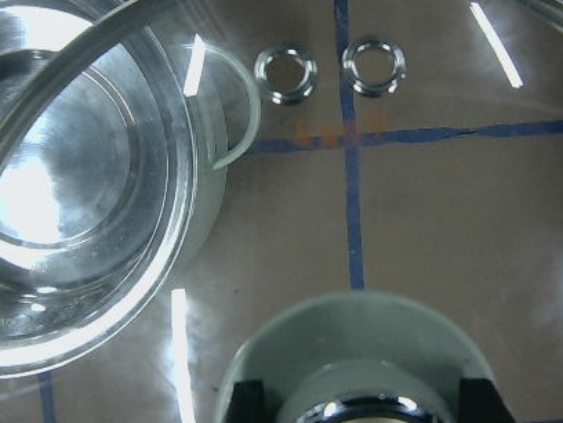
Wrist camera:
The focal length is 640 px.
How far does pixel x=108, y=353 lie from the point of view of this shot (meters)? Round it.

~0.50 m

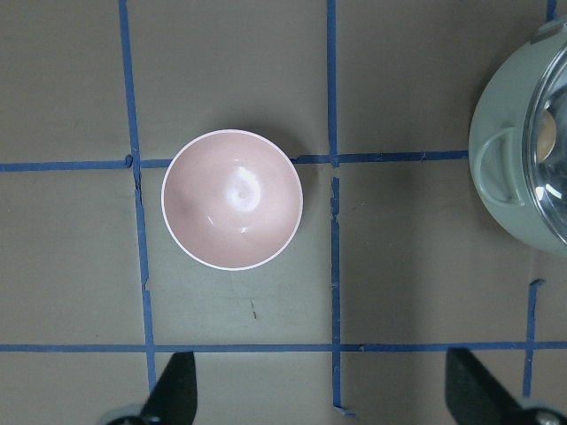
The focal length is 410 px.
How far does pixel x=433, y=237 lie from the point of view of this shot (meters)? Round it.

~0.49 m

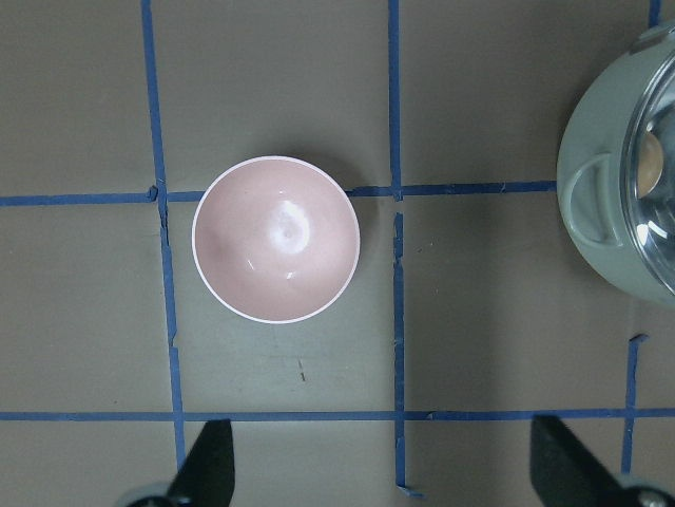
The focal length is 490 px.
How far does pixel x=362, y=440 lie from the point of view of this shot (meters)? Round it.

~0.53 m

